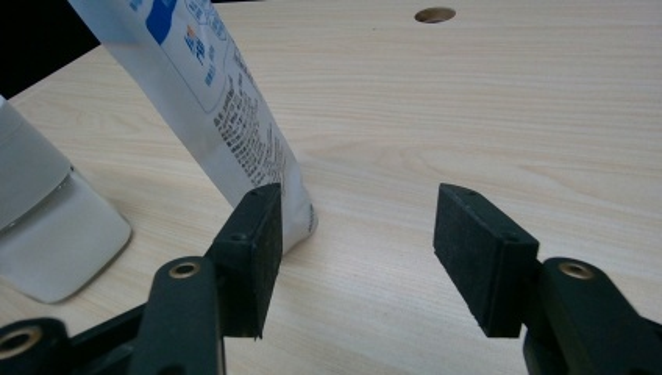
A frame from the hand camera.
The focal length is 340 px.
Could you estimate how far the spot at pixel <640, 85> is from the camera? approximately 0.265 m
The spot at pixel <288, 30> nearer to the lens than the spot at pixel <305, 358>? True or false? false
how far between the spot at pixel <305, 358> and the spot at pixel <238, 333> approximately 0.110 m
